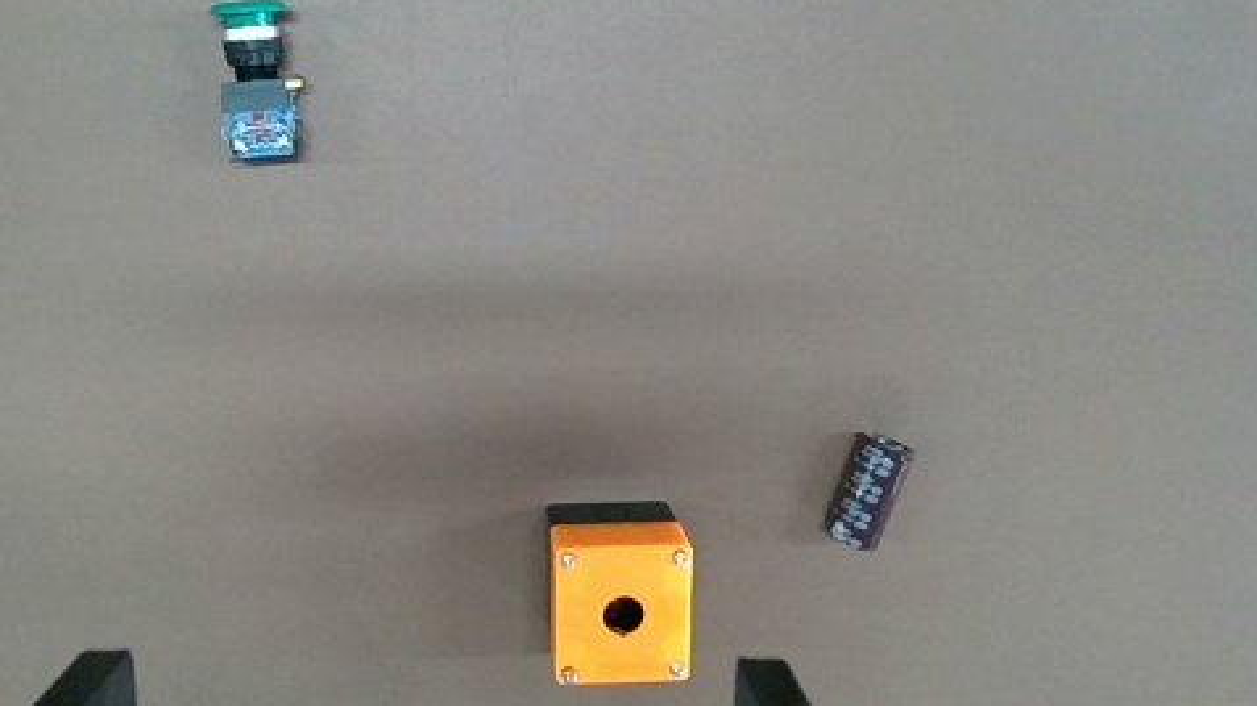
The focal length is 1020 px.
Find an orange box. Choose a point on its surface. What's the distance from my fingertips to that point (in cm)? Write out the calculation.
Where the fingertips would meet: pixel (445, 683), depth: about 16.4 cm
Orange box: pixel (620, 557), depth: about 53.8 cm
Forward = object depth - fingertip depth = 53.8 - 16.4 = 37.4 cm
Right of the fingertips: about 6.8 cm
Down from the fingertips: about 7.0 cm
Total distance = sqrt(forward^2 + right^2 + down^2) = sqrt(37.4^2 + 6.8^2 + 7.0^2) = 38.7 cm
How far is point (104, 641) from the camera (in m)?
0.59
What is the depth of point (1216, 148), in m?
0.56
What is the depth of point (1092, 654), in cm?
62.2
